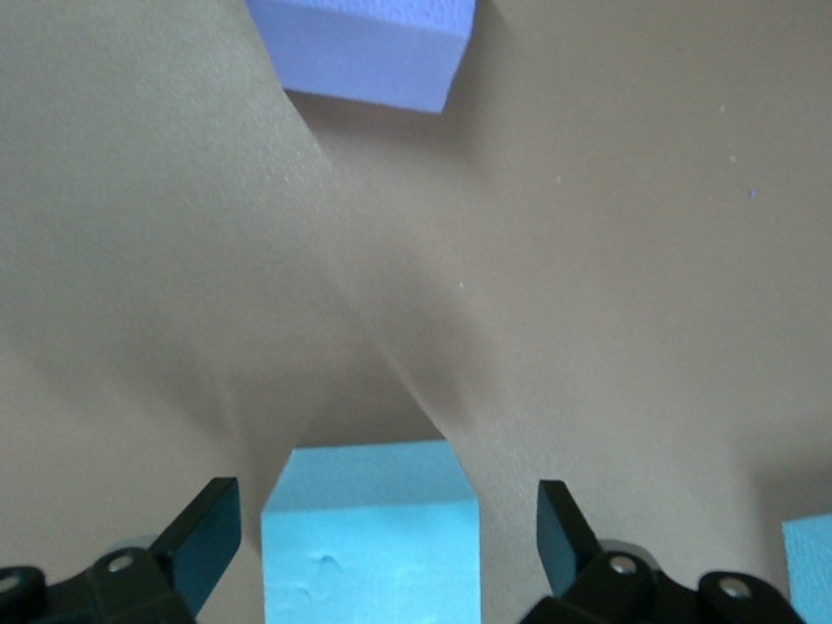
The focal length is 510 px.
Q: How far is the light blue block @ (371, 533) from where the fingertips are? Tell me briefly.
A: Roughly 28 millimetres.
